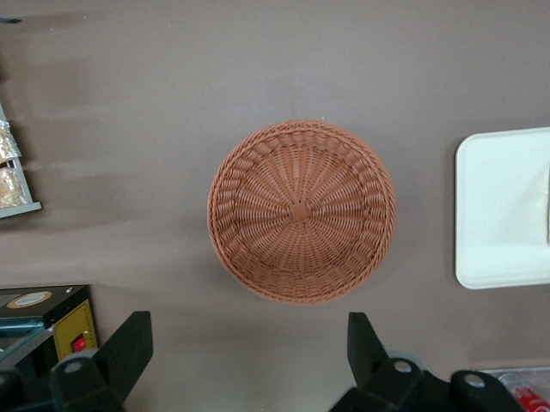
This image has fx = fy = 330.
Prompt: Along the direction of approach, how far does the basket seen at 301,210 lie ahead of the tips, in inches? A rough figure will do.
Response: Roughly 16 in.

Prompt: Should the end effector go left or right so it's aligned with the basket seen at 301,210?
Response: Right.

